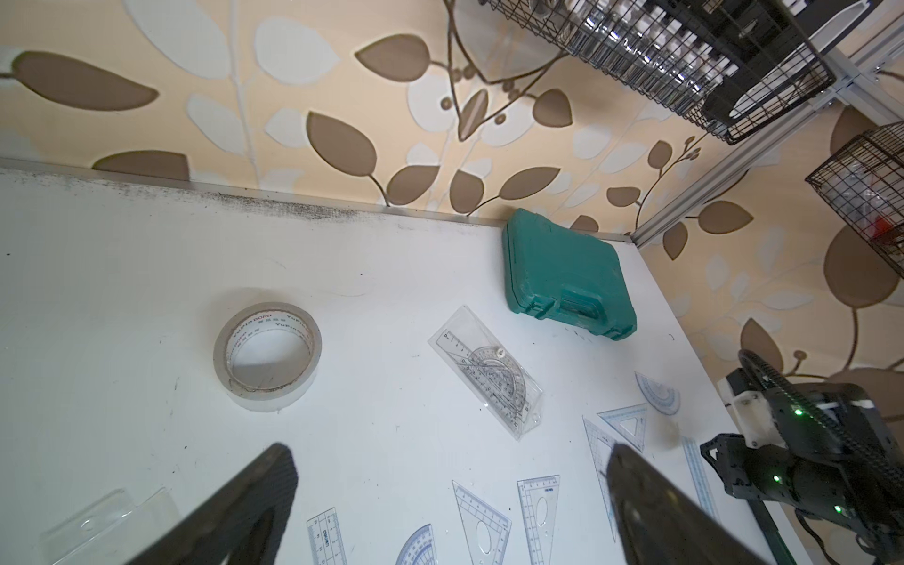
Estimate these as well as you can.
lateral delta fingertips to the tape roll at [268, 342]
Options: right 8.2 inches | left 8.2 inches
left 8.2 inches
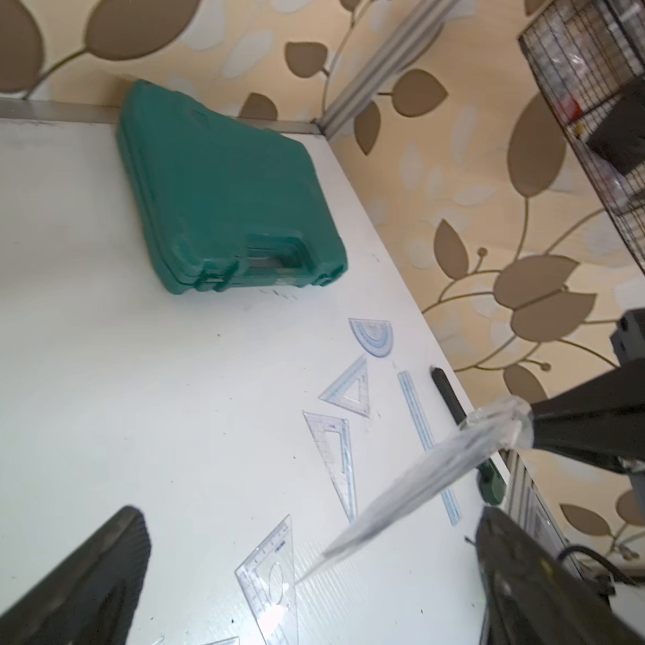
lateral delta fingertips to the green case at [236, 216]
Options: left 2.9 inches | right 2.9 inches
left 2.9 inches
